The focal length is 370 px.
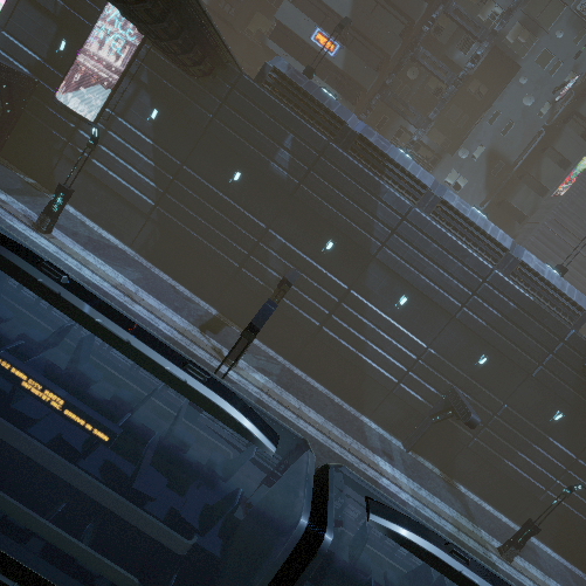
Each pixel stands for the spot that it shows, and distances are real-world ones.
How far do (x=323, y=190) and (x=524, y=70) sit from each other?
23420mm

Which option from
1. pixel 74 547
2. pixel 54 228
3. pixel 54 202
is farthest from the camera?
pixel 54 228

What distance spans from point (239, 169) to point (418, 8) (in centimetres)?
1981

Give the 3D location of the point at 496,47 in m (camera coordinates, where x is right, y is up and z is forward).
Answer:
(17.10, 20.65, 29.54)

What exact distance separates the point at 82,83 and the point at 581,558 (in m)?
42.7

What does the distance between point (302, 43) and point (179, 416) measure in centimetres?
3089

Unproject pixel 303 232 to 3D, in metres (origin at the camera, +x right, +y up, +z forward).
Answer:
(0.68, 3.59, 21.88)

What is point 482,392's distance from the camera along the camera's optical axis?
22.2 metres

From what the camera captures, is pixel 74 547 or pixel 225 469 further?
pixel 225 469

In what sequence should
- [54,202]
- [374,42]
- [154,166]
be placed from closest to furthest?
[54,202] < [154,166] < [374,42]

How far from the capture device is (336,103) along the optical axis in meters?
21.0

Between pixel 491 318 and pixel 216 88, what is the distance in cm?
2046

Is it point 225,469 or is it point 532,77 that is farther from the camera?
point 532,77

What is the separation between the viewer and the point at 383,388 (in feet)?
75.8

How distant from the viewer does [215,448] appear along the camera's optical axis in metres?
7.82

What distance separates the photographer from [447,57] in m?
30.2

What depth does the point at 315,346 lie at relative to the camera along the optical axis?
23114mm

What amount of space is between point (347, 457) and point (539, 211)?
93.2 feet

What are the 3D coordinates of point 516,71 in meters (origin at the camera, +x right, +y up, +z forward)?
(19.38, 19.19, 30.41)

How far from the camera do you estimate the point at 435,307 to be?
21.8 metres

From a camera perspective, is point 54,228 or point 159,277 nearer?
point 54,228

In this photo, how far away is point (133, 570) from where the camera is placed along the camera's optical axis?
23.5 feet

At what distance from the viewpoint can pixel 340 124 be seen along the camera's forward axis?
2092 cm
